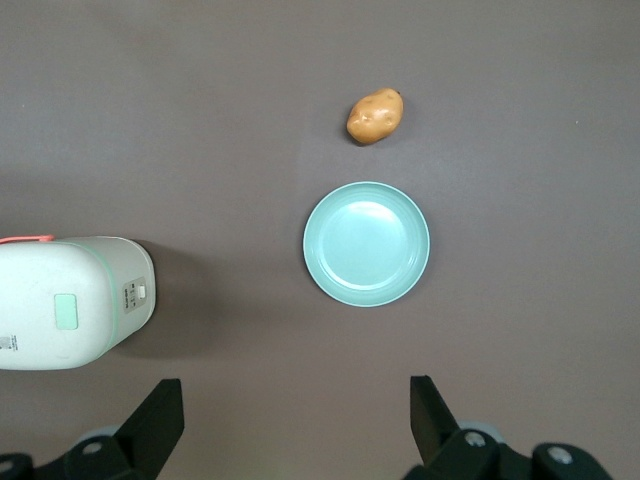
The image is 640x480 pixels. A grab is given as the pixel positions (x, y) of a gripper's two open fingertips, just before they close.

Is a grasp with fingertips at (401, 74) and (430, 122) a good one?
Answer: No

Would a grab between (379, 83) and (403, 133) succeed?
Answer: Yes

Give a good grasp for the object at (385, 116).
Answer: [[362, 93], [386, 144]]

